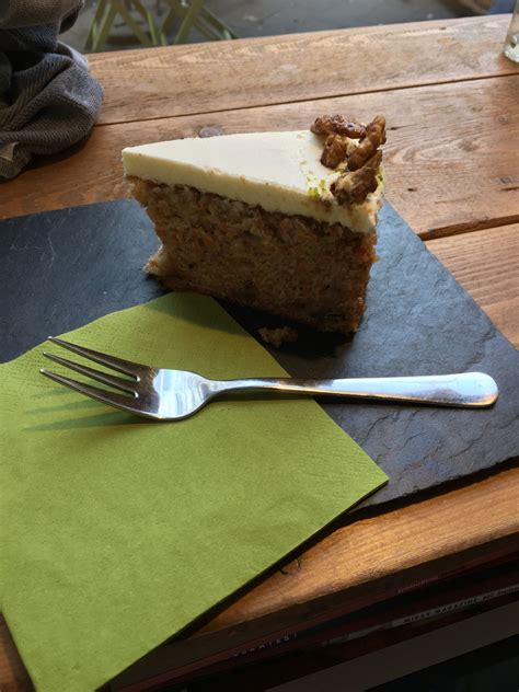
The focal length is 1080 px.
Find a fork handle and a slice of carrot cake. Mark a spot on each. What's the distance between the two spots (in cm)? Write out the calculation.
Fork handle: at (387, 388), depth ≈ 38.6 cm
Slice of carrot cake: at (267, 217), depth ≈ 40.3 cm
Gap in the image plane ≈ 7.6 cm
Depth gap = 40.3 − 38.6 = 1.7 cm
Straight-line distance = √(gap in the image plane² + depth gap²) = √(7.6² + 1.7²) = 7.8 cm
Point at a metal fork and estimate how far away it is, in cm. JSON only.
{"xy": [200, 389], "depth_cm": 38.2}
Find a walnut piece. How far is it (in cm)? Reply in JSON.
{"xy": [337, 127], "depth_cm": 40.5}
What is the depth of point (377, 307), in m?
0.424
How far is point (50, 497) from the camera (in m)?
0.350
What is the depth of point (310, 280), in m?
0.420
